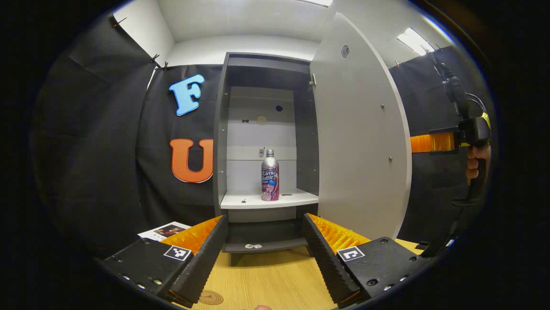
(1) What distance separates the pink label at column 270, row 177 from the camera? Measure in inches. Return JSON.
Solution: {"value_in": 20.0}
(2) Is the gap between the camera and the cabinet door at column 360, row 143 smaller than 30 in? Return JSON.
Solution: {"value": true}
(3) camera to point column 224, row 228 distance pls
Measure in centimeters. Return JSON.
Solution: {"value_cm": 14.0}
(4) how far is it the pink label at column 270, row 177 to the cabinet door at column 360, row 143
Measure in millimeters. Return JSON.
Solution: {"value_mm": 306}
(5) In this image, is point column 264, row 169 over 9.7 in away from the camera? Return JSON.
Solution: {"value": true}
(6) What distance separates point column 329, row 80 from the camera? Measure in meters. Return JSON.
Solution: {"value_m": 0.424}
